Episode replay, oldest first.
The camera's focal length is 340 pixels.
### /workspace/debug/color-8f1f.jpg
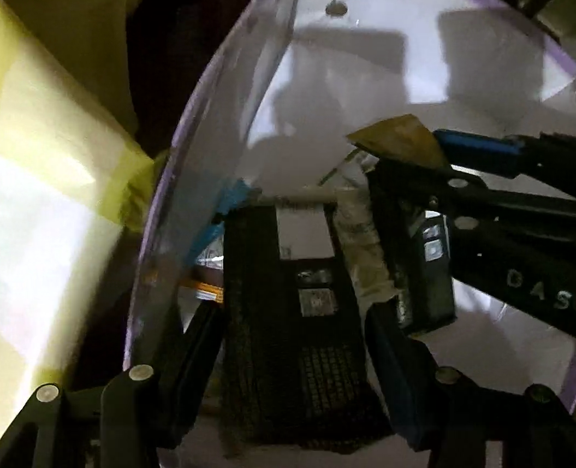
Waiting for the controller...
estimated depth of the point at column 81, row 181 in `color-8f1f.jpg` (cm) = 9.5
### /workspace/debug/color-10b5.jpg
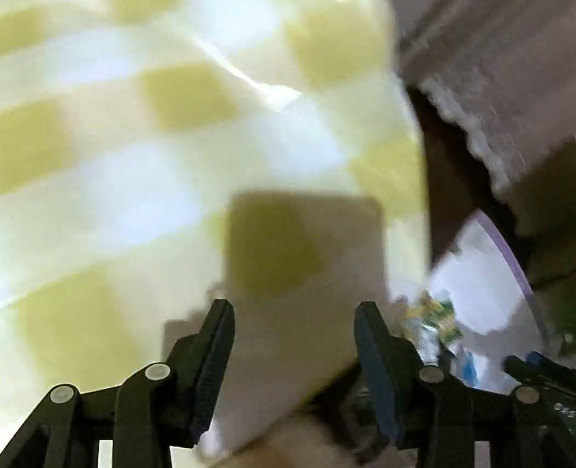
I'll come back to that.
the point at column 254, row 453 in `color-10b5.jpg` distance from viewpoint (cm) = 14.7
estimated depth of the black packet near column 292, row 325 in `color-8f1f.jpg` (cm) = 11.2
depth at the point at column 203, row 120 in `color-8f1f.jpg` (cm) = 13.9
